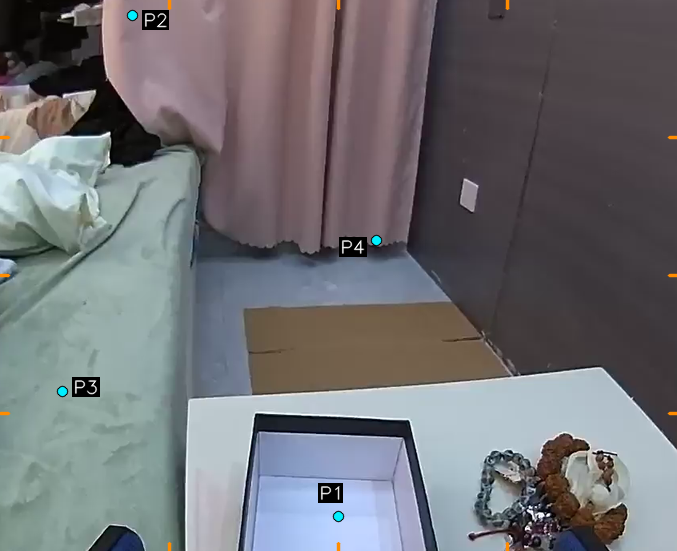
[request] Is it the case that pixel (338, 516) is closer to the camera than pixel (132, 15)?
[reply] Yes
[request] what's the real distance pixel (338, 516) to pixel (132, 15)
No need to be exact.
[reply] 145 cm
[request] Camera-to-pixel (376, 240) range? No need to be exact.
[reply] 184 cm
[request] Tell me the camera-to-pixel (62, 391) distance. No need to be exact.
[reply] 39 cm
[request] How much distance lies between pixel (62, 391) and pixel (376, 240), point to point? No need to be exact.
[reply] 152 cm
